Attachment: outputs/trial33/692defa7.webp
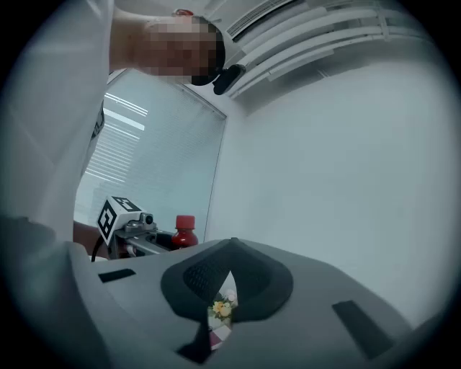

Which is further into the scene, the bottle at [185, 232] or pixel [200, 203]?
pixel [200, 203]
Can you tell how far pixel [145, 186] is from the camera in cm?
62.8 cm
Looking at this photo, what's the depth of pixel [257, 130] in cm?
105.8 cm
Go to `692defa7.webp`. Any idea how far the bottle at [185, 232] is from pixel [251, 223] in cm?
76.3 cm
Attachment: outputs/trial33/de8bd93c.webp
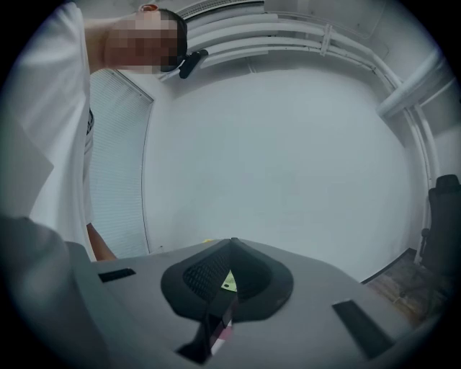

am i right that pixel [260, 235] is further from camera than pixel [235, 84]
no
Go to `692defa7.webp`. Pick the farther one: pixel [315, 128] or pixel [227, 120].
pixel [227, 120]
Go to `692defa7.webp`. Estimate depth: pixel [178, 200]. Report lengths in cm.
78.2 cm
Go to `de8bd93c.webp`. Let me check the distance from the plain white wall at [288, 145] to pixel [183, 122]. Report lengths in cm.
108.8 cm
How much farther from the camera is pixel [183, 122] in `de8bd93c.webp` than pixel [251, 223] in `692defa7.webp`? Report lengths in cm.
22.4 cm
